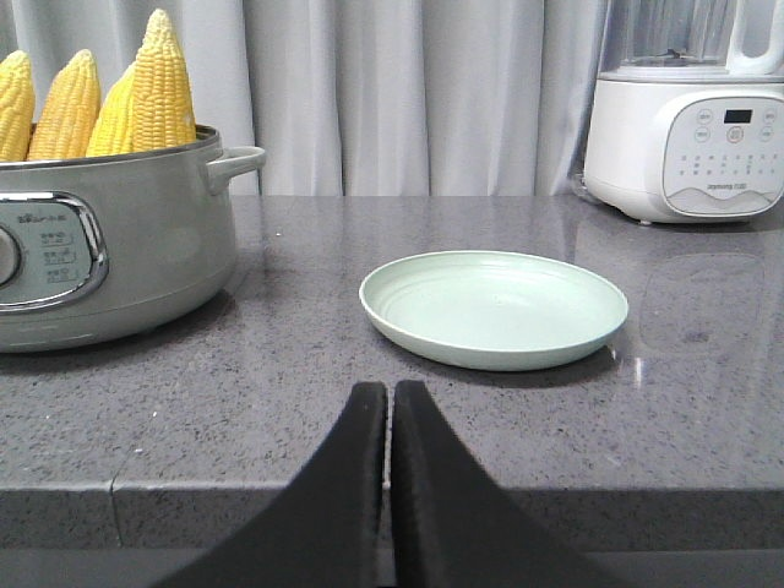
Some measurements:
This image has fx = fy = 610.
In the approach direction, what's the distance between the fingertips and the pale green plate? Estimated 33.4 centimetres.
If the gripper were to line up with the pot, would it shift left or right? Left!
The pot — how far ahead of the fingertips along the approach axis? About 27.4 centimetres, forward only.
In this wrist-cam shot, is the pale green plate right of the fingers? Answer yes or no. Yes
